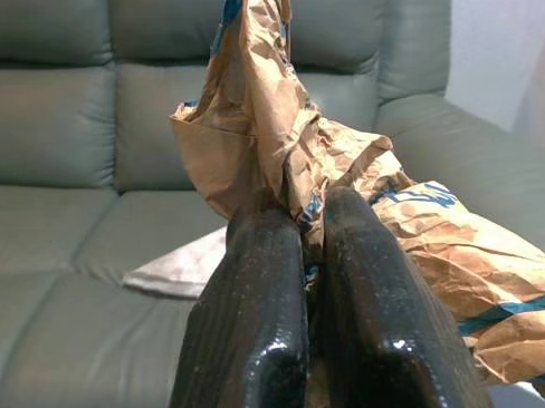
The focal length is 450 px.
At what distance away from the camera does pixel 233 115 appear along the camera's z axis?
10.5 cm

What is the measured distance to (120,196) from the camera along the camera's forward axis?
0.90m

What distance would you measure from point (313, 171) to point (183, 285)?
594 mm

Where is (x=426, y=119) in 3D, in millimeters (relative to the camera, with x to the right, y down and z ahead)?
(288, -159, 848)

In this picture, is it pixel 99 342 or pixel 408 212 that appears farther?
pixel 99 342

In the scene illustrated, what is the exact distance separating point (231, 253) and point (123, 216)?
2.558 feet

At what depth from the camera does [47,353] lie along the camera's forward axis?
1.761 ft

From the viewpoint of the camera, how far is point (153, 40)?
0.86 metres

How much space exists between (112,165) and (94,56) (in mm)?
220

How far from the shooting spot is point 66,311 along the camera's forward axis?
58.9 centimetres

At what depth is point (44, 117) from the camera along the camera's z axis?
862 millimetres

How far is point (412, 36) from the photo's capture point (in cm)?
90.8

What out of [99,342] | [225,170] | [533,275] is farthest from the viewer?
[99,342]

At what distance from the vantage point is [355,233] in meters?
0.07

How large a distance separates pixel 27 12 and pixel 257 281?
969 millimetres

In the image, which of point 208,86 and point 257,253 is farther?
point 208,86

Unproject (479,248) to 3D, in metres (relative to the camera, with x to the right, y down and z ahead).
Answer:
(0.044, 0.009, 0.097)

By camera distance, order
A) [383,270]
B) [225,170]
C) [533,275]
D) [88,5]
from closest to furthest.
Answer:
[383,270], [533,275], [225,170], [88,5]

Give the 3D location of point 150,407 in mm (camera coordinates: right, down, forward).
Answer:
(-136, 225, 507)

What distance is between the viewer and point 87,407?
19.88 inches

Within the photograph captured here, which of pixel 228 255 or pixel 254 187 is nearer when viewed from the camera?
pixel 228 255

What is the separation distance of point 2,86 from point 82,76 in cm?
15.5

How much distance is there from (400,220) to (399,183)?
0.056 feet
